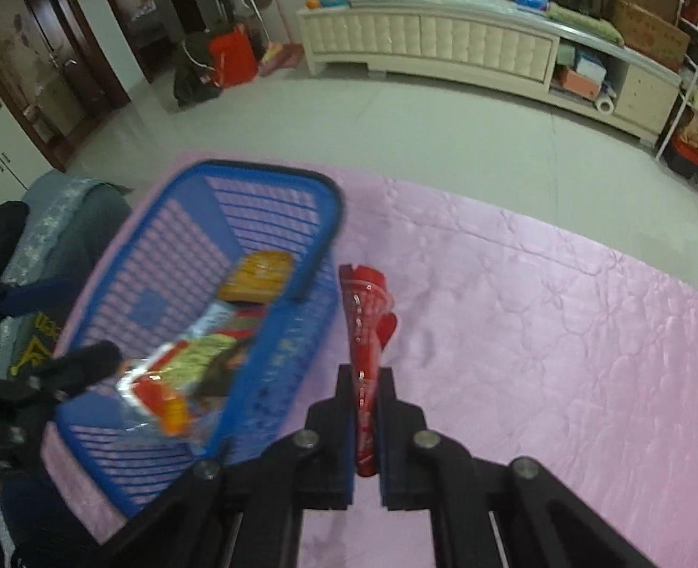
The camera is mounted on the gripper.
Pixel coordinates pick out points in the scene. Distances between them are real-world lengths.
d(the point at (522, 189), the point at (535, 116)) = 477 millimeters
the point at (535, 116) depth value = 1034 millimeters
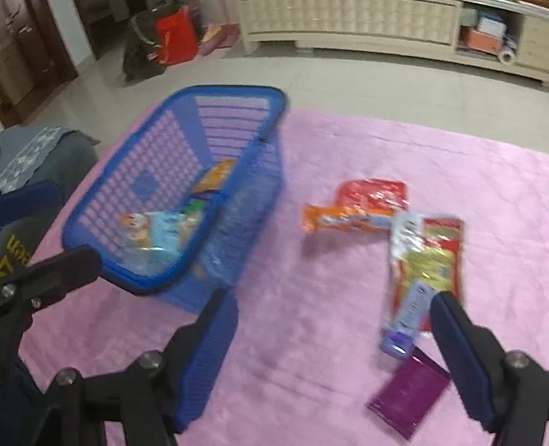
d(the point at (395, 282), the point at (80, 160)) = 815 millimeters
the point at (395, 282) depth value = 310 millimeters
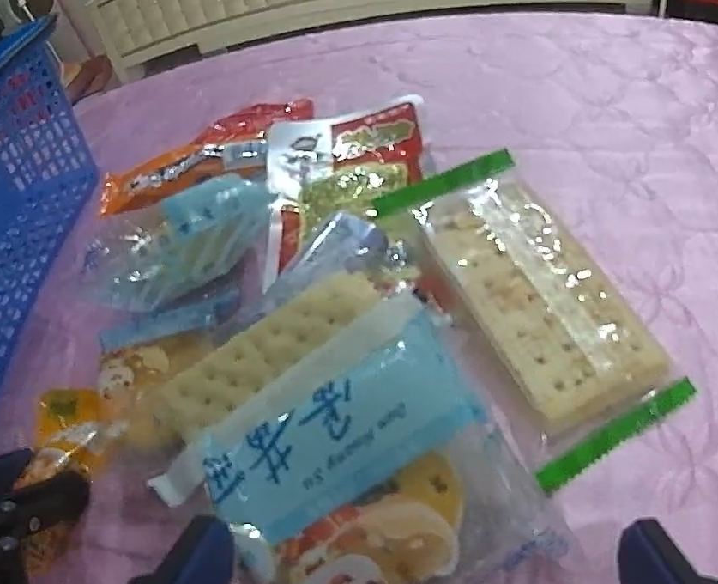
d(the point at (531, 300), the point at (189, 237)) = 133 millimeters
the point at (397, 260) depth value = 206 millimeters
